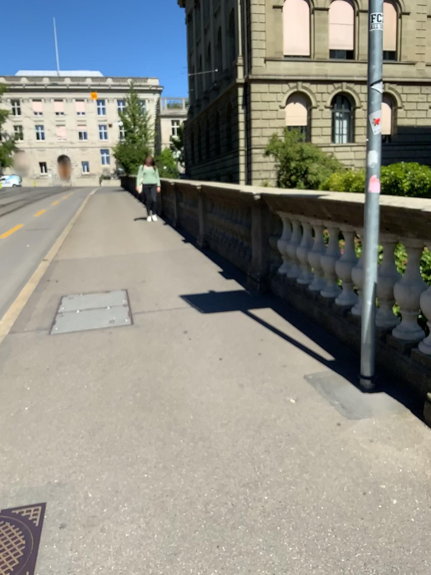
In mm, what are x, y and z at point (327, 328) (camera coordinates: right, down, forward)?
(872, 330, 3789)

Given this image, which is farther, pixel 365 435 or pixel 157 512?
pixel 365 435

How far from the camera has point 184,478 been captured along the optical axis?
212 cm

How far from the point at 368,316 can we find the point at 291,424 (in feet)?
3.34

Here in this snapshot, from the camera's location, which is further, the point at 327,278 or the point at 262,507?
the point at 327,278

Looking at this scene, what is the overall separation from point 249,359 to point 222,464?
4.01 feet

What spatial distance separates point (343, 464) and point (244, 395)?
82cm

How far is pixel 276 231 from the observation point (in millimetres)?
4875

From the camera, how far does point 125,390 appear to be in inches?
118

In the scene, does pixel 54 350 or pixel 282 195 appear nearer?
pixel 54 350

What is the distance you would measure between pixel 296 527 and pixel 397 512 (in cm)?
40

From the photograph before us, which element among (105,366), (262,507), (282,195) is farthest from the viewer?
(282,195)

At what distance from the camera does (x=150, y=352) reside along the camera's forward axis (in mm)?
3582

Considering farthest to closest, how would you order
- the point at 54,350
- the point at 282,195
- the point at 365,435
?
the point at 282,195
the point at 54,350
the point at 365,435

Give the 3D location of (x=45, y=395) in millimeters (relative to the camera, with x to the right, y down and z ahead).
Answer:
(-1057, 675, 2982)

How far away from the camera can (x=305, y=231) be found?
4262 mm

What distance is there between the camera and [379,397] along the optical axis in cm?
273

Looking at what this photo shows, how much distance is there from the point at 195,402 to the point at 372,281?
1.37 m

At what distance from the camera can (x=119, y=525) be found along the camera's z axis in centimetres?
186

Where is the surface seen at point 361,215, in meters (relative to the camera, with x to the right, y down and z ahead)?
(0.94, -0.45, 3.13)

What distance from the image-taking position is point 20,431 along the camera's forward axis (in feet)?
8.47

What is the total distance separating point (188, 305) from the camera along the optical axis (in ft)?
15.5

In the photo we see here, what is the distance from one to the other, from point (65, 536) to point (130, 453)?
54 centimetres
